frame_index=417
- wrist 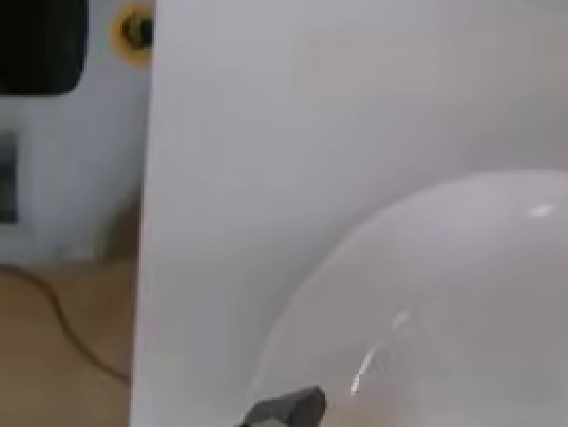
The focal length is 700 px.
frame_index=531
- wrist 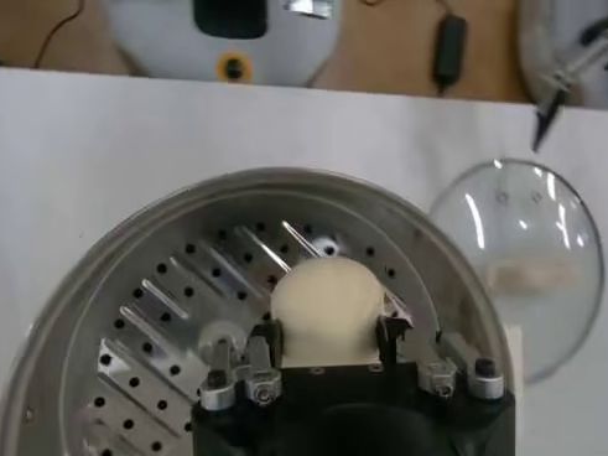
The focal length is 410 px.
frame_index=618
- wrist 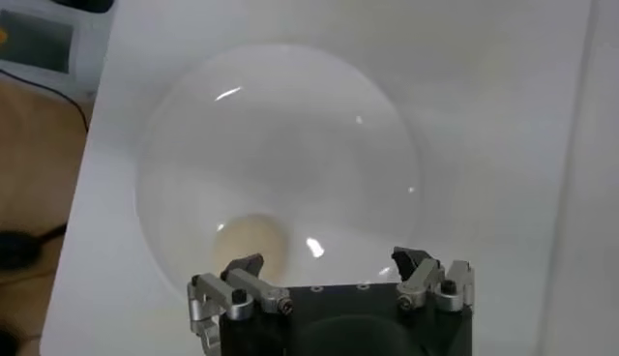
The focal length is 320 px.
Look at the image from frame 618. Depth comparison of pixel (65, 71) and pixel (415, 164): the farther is pixel (65, 71).
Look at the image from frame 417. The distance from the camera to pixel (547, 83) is 39.8 centimeters.
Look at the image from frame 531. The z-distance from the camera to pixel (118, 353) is 27.2 centimeters.
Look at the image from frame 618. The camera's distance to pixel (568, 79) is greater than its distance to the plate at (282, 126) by 6.2 centimeters.
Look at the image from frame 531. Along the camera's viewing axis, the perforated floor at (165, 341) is 27.9 centimeters out.
